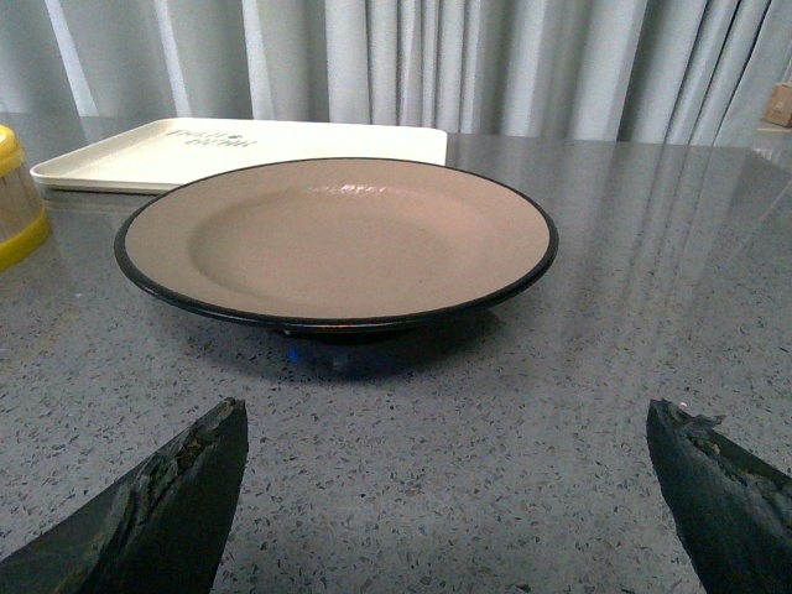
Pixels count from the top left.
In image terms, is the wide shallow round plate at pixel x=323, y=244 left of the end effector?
Yep
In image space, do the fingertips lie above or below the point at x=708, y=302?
Below
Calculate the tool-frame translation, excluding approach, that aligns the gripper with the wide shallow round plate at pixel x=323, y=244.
5.4 cm to the left and 5.2 cm down
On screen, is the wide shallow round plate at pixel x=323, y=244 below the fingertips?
Nope
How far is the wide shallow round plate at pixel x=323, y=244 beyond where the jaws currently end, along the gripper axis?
20.8 cm
